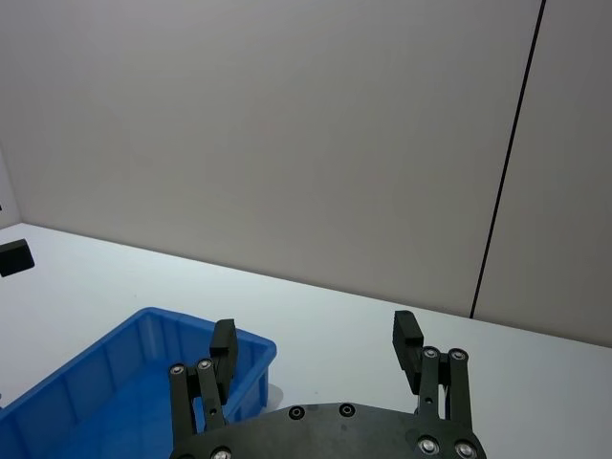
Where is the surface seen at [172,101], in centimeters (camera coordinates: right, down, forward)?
(-21.6, -20.9, 61.2)

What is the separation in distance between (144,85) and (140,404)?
486 millimetres

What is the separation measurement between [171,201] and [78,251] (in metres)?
0.22

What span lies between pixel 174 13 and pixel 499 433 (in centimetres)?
68.9

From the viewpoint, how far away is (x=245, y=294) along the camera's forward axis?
0.61 m

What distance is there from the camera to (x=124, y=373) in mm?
420

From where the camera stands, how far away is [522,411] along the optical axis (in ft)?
1.34

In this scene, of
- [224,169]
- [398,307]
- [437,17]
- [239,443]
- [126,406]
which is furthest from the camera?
[224,169]

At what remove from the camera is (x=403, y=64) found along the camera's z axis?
477 mm

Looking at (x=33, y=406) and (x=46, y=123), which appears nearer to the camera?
(x=33, y=406)

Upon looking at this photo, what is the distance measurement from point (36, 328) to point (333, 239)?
44.5 centimetres

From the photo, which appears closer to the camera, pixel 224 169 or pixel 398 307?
pixel 398 307

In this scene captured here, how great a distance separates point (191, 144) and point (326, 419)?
1.947 ft

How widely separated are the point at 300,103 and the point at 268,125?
0.203 ft

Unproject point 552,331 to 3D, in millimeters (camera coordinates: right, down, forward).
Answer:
(349, 143, 526)

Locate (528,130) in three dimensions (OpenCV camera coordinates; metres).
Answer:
(0.271, -0.121, 0.453)

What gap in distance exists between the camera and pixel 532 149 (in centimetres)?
45.9

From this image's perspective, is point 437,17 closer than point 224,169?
Yes

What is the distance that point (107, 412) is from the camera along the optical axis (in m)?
0.39

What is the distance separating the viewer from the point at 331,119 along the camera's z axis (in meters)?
0.53

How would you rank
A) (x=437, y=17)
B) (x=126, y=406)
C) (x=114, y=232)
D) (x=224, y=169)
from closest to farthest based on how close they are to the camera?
(x=126, y=406)
(x=437, y=17)
(x=224, y=169)
(x=114, y=232)

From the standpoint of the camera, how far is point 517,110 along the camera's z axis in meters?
0.46

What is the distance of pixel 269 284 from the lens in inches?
24.90
